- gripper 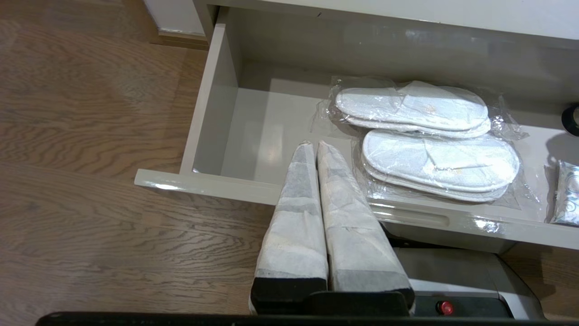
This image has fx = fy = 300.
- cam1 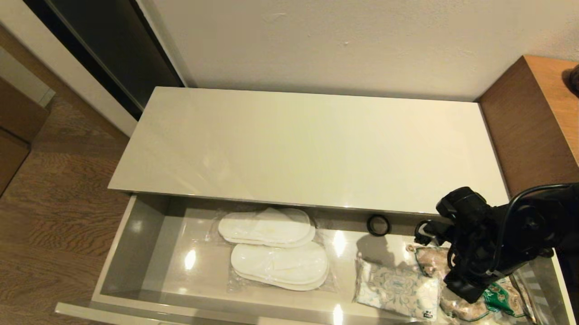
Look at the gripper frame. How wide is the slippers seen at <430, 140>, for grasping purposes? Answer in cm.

The slippers seen at <430, 140>: about 10.2 centimetres.

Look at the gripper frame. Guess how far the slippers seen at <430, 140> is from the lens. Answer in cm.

Somewhere near 52.8 centimetres.

